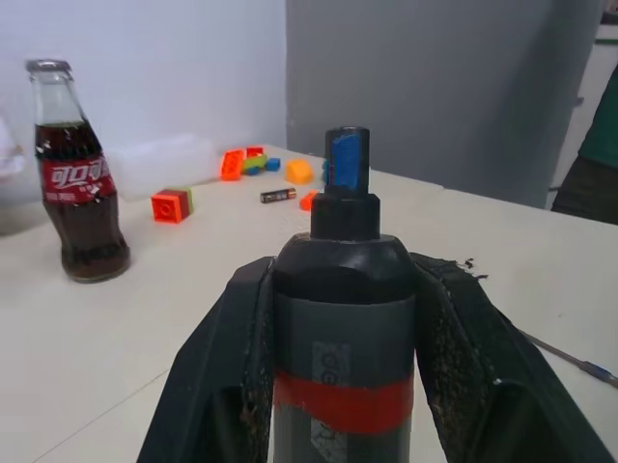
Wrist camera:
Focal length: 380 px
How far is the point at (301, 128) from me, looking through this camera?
The depth is 35.1 inches.
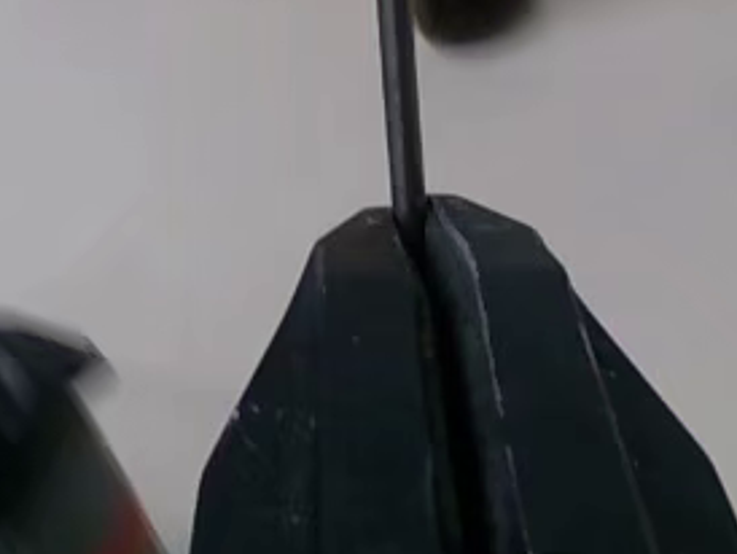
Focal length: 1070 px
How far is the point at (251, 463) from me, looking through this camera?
The depth is 2.6 inches.
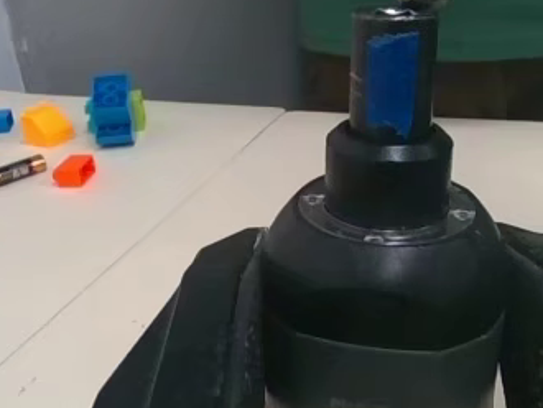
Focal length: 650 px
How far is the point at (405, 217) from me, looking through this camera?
The depth is 3.1 inches.
